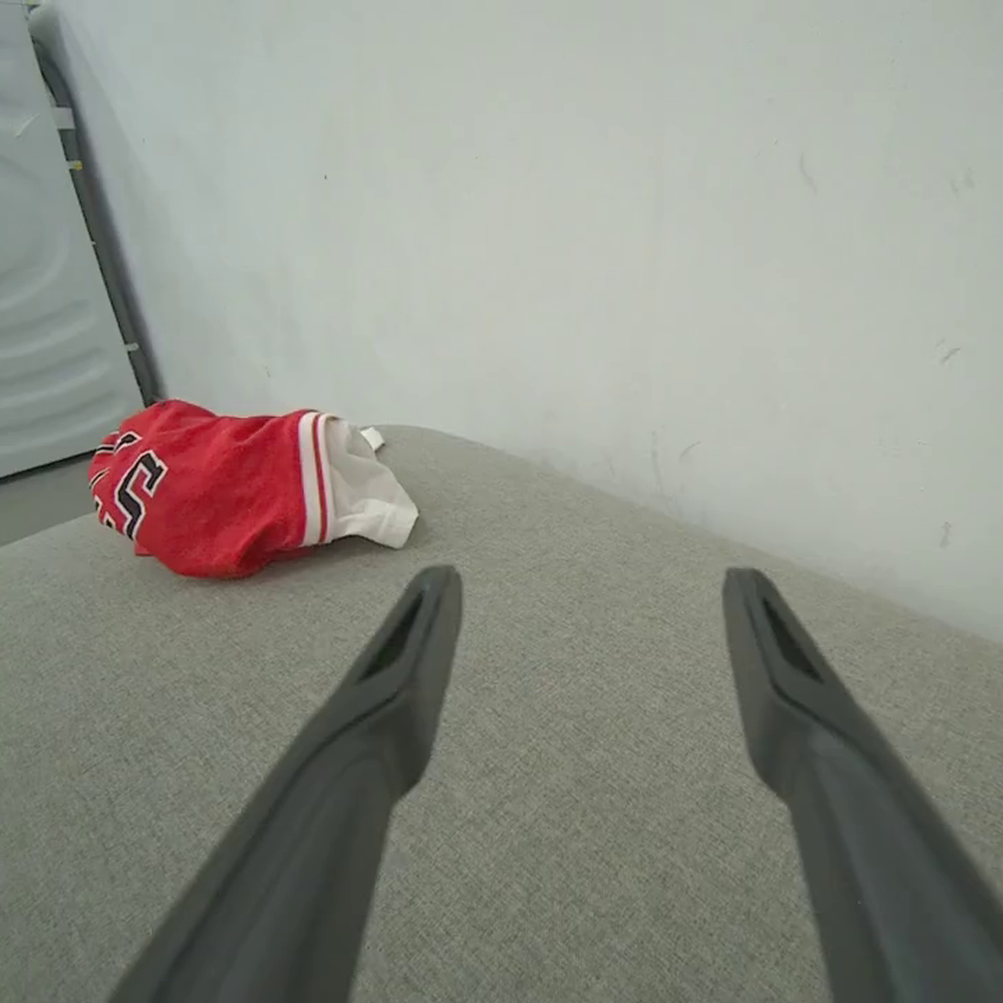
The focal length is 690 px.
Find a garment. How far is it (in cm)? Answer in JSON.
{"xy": [223, 489], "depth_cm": 40.2}
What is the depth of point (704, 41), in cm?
48.1
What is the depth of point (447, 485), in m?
0.544
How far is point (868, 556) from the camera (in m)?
0.548
